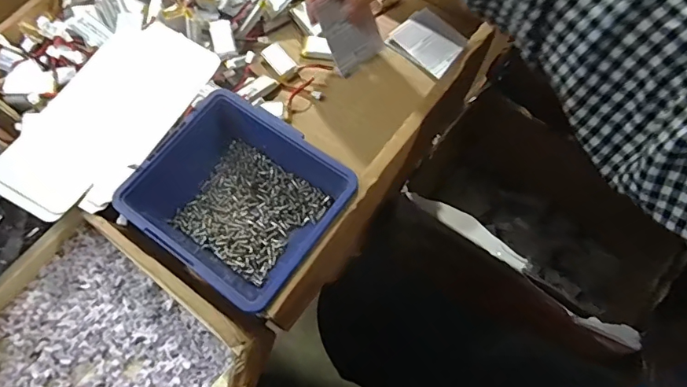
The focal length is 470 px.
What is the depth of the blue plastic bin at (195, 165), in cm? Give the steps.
Edges: (167, 138), (310, 251)
Physical size ≈ 13.9 cm
Size in pixels = √((310 - 167)² + (251 - 138)²) = 182 px
Distance from the camera = focal length × physical size / size in pixels = 470 × 13.9 / 182 = 35.9 cm
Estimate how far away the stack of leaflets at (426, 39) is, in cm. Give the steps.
Edges: (402, 22), (453, 62)
Physical size ≈ 6.2 cm
Size in pixels = √((453 - 402)² + (62 - 22)²) = 65 px
Distance from the camera = focal length × physical size / size in pixels = 470 × 6.2 / 65 = 44.8 cm
